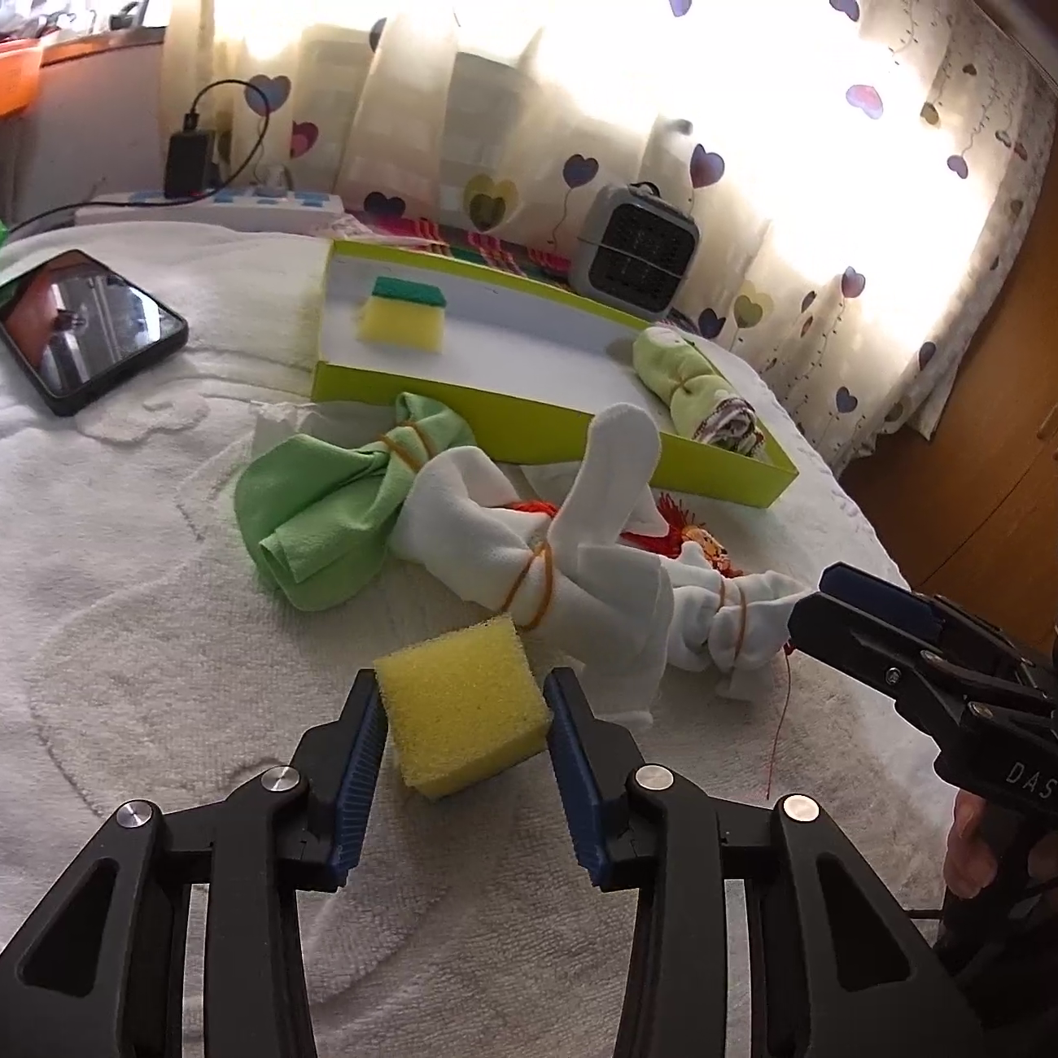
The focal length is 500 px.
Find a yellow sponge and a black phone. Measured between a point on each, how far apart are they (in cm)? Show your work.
Yellow sponge: at (465, 706), depth ≈ 10.4 cm
Black phone: at (72, 321), depth ≈ 17.1 cm
Offset in the image plane ≈ 24.1 cm
Depth offset = 17.1 − 10.4 = 6.7 cm
Distance = √(offset in the image plane² + depth offset²) = √(24.1² + 6.7²) = 25.0 cm
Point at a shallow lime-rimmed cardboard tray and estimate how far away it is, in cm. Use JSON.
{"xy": [534, 358], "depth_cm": 28.0}
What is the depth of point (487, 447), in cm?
19.9
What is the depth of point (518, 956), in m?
0.098
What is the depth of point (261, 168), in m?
0.361
